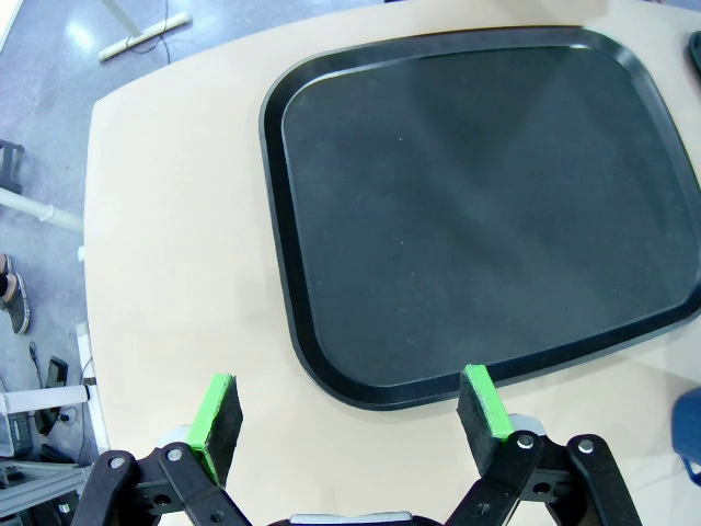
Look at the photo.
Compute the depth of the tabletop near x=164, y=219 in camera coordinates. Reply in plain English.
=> Maybe 29.1 centimeters.
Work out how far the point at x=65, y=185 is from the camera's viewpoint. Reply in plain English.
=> 132.6 centimeters, roughly.
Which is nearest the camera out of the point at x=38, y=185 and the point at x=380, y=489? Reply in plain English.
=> The point at x=380, y=489, it seems.
